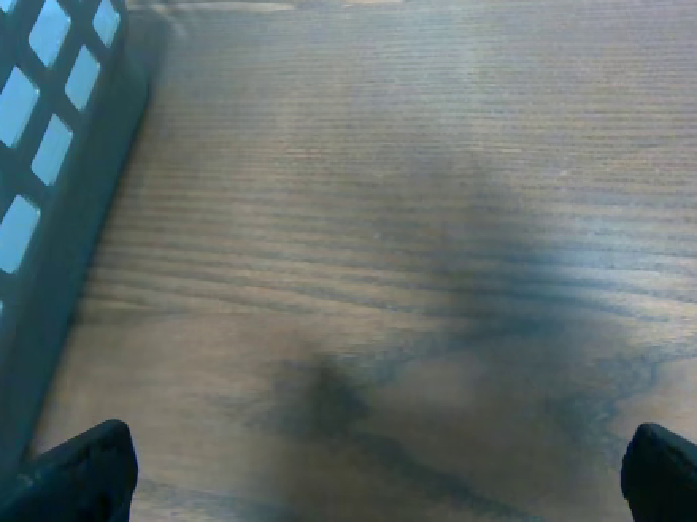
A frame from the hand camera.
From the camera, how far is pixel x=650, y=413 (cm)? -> 16.1
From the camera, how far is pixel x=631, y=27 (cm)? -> 23.5
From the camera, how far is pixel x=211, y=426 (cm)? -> 18.6
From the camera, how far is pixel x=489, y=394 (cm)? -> 17.3
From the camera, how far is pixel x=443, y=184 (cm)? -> 21.4
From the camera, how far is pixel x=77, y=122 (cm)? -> 20.6
